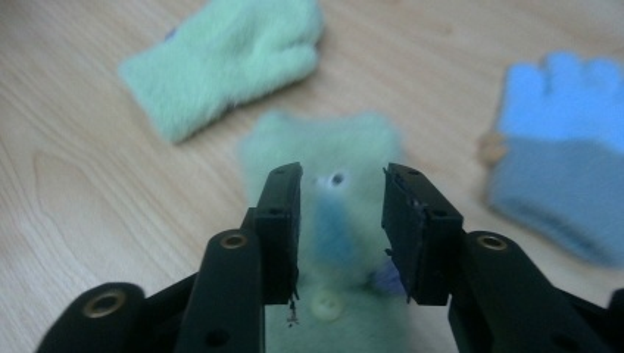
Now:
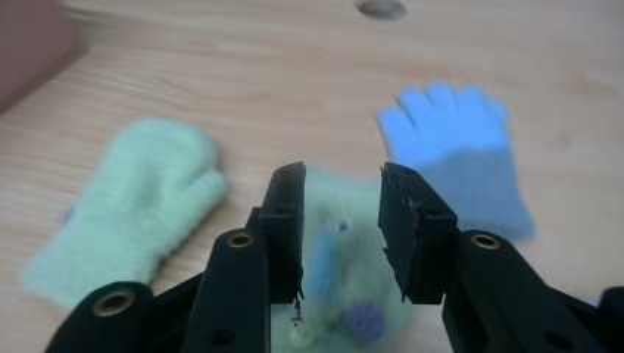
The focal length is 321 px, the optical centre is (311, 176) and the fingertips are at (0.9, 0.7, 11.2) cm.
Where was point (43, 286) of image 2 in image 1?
[131, 83]
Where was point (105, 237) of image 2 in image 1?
[191, 63]
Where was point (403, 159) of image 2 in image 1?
[511, 122]
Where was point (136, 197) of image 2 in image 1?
[229, 40]
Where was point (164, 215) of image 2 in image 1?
[247, 67]
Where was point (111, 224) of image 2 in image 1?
[200, 54]
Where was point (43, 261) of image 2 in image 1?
[138, 63]
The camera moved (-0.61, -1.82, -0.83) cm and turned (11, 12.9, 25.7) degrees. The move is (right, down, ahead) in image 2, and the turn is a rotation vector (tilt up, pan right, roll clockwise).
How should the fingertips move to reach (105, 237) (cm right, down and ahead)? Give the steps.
Match in image 1: (191, 63)
Lens distortion: small
Without the rotation = (191, 63) rotated by (-11, -12.9, -25.7) degrees = (78, 202)
Shift in y = 202 - 237 = -35 px
Pixels from centre = 202 - 176 = 26 px
Depth = (focal length * move down - pixels from centre * move ahead) / shift = (321 * (-1.82) - 26 * (-0.83)) / (-35) = (-584.22 - (-21.58)) / (-35) = -562.64 / (-35) = 16.1 cm
Right of the camera ≈ -10.5 cm
Down from the camera ≈ 3.1 cm
Offset = (right, down, depth) - fingertips = (-10.5, 3.1, 16.1) - (0.9, 0.7, 11.2) = (-11.4, 2.4, 4.9) cm
Is that point where the fingertips would close? no
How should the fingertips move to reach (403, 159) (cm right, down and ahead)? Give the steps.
Match in image 1: (511, 122)
Lens distortion: small
Without the rotation = (511, 122) rotated by (-11, -12.9, -25.7) degrees = (395, 128)
Shift in y = 128 - 159 = -31 px
Pixels from centre = 128 - 176 = -48 px
Depth = (focal length * move down - pixels from centre * move ahead) / shift = (321 * (-1.82) - (-48) * (-0.83)) / (-31) = (-584.22 - 39.84) / (-31) = -624.06 / (-31) = 20.1 cm
Right of the camera = (x - centre x) * depth / focal length = (403 - 311) * 20.1 / 321 = 5.8 cm
Down from the camera = (y - centre y) * depth / focal length = (159 - 176) * 20.1 / 321 = -1.1 cm
Offset = (right, down, depth) - fingertips = (5.8, -1.1, 20.1) - (0.9, 0.7, 11.2) = (4.9, -1.8, 8.9) cm
Is that point where the fingertips would close? no
